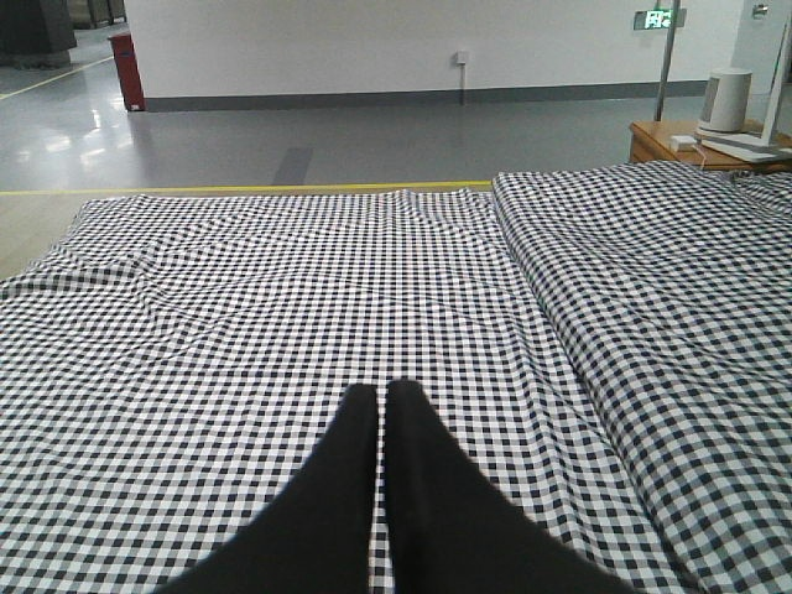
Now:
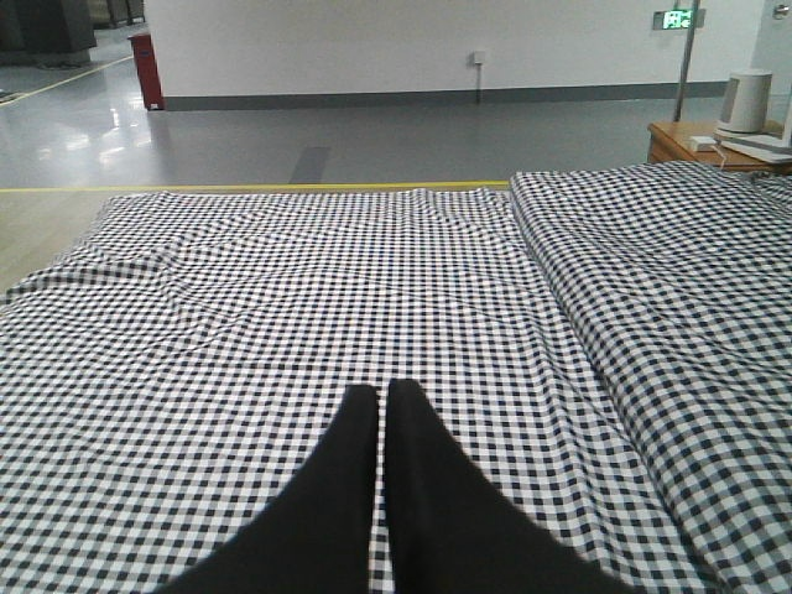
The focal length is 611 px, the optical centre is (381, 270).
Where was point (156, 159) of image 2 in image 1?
[138, 160]
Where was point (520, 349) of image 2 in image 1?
[501, 352]
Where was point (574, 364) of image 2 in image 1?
[556, 367]
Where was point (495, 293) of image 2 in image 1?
[477, 296]
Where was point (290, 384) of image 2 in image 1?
[268, 392]
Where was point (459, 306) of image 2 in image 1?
[441, 309]
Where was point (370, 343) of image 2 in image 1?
[350, 348]
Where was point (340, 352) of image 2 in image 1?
[320, 358]
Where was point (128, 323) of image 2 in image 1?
[102, 331]
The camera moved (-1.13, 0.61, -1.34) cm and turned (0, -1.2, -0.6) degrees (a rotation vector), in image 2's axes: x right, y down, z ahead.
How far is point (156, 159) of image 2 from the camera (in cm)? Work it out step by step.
Same point in image 1: (138, 160)
Lens distortion: small
Without the rotation = (138, 160) rotated by (0, 1.2, 0.6) degrees = (154, 158)
Shift in x = 154 - 156 = -2 px, too small to triangulate
Estimated depth ~ 370.8 cm
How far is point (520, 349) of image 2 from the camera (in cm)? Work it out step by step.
Same point in image 1: (501, 352)
Lens distortion: small
Without the rotation = (501, 352) rotated by (0, 1.2, 0.6) degrees = (513, 354)
Shift in x = 513 - 520 = -7 px, too small to triangulate
Estimated depth ~ 90.2 cm
